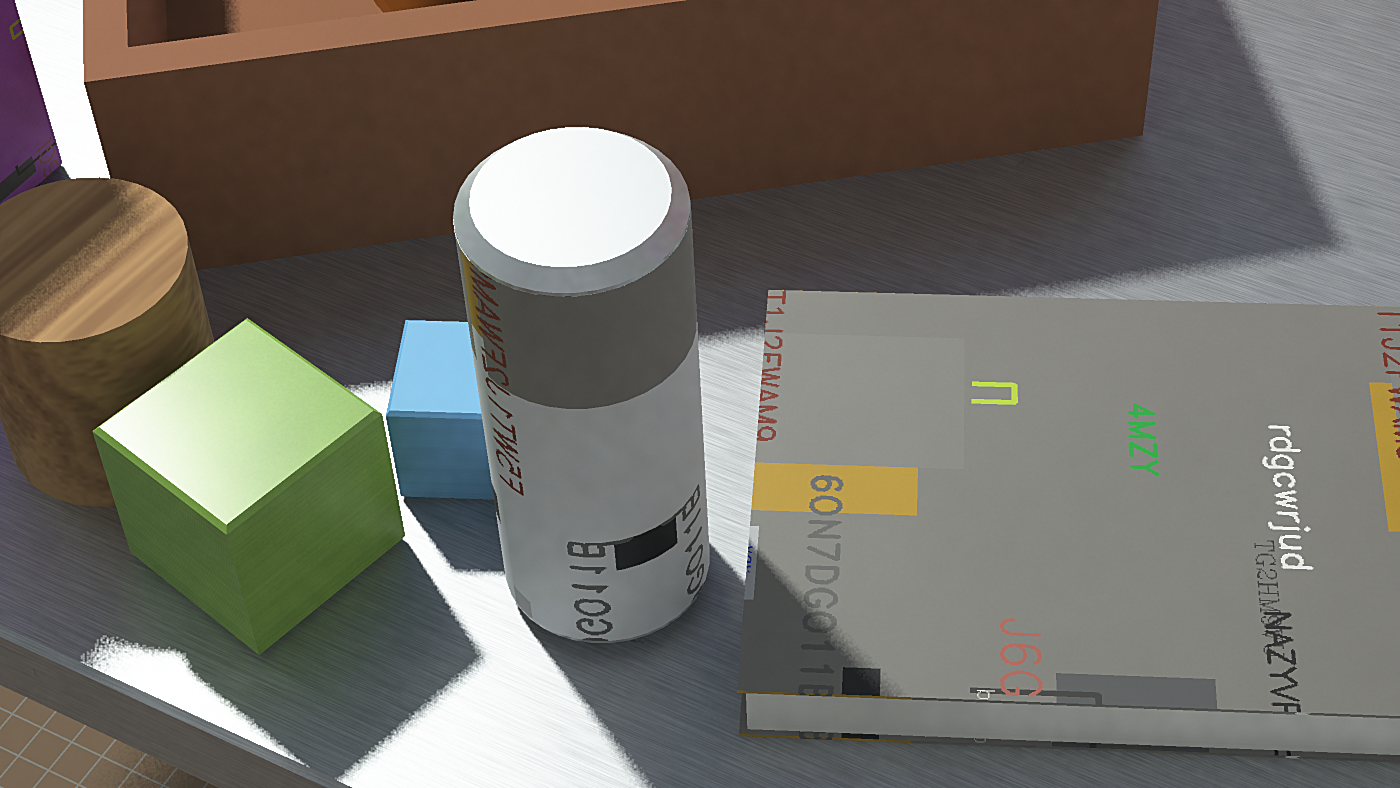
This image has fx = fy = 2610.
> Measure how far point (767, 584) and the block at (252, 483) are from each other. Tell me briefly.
Around 12.9 centimeters.
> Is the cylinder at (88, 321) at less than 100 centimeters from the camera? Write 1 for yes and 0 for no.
1
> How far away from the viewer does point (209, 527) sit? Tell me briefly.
63.3 centimeters from the camera.
